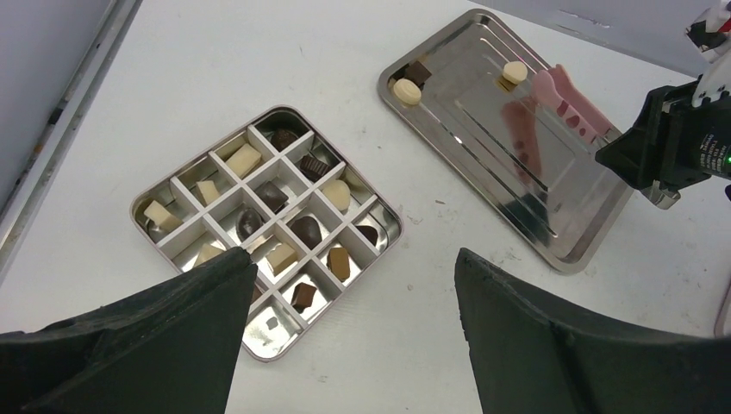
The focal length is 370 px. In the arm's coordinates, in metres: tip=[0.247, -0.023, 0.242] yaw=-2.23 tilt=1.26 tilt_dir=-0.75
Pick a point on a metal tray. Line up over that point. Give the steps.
Metal tray: at (278, 323)
Going straight down, the gripper lands at: (303, 308)
Gap right in the image ≈ -0.020 m
Gap up in the image ≈ -0.012 m
Image right, in the arm's axes = (cos(yaw), sin(yaw)) = (cos(-2.23), sin(-2.23)) = (-0.612, -0.790)
Image up, in the arm's axes = (-sin(yaw), cos(yaw)) = (0.790, -0.612)
Move = gap right × image right + gap up × image up = -0.020 × (-0.612, -0.790) + (-0.012) × (0.790, -0.612) = (0.003, 0.023) m
Target = tip + move = (0.247, -0.023) + (0.003, 0.023) = (0.250, 0.000) m
Length of the move = √(0.003² + 0.023²) = 0.023 m
Already lined up (within 0.02 m)? 0.023 ≥ 0.02, so no
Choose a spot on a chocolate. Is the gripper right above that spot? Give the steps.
Chocolate: at (305, 228)
Going straight down, the gripper lands at: (303, 308)
Gap right in the image ≈ -0.002 m
Gap up in the image ≈ 0.076 m
Image right, in the arm's axes = (cos(yaw), sin(yaw)) = (cos(-2.23), sin(-2.23)) = (-0.612, -0.790)
Image up, in the arm's axes = (-sin(yaw), cos(yaw)) = (0.790, -0.612)
Move = gap right × image right + gap up × image up = -0.002 × (-0.612, -0.790) + 0.076 × (0.790, -0.612) = (0.061, -0.045) m
Target = tip + move = (0.247, -0.023) + (0.061, -0.045) = (0.308, -0.068) m
Length of the move = √(0.061² + (-0.045)²) = 0.076 m
Lined up (within 0.02 m)? 0.076 ≥ 0.02, so no
